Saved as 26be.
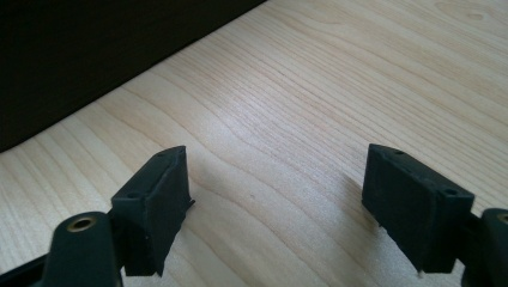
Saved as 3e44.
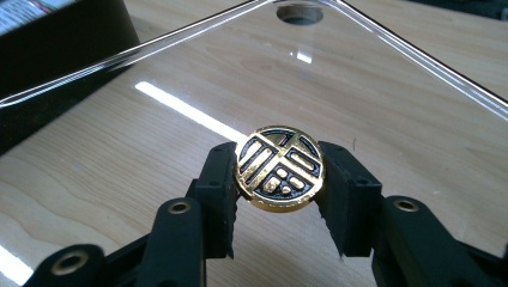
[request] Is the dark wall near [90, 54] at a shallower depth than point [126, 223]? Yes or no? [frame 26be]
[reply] no
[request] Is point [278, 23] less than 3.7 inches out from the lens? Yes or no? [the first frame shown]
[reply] no
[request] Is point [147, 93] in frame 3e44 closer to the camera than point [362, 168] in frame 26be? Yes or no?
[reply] no
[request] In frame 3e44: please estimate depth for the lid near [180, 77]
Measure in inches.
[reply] 8.6 inches
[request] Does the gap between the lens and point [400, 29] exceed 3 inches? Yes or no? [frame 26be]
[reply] yes
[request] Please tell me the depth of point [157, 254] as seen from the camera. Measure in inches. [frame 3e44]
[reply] 2.1 inches
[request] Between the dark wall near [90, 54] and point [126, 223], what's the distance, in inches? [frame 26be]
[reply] 3.4 inches
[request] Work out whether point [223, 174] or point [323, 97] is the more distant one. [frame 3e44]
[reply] point [323, 97]
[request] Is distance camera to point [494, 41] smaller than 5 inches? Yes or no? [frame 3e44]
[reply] no
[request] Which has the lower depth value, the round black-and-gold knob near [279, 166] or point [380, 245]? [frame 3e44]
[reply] point [380, 245]
